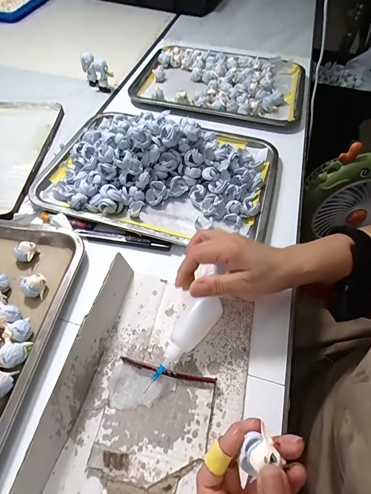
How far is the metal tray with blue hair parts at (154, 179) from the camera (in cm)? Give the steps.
Endpoints: (38, 176), (265, 235)
Real size ~ 35.9 cm
Size in the image = sqrt((265 - 38)**2 + (235 - 176)**2) = 235 px
Focal length ~ 290 px
Distance from the camera = focal length * real size / size in the image = 290 * 35.9 / 235 = 44.3 cm
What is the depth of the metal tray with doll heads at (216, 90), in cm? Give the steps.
Endpoints: (134, 80), (302, 107)
Real size ~ 35.2 cm
Size in the image = sqrt((302 - 134)**2 + (107 - 80)**2) = 170 px
Distance from the camera = focal length * real size / size in the image = 290 * 35.2 / 170 = 60.0 cm
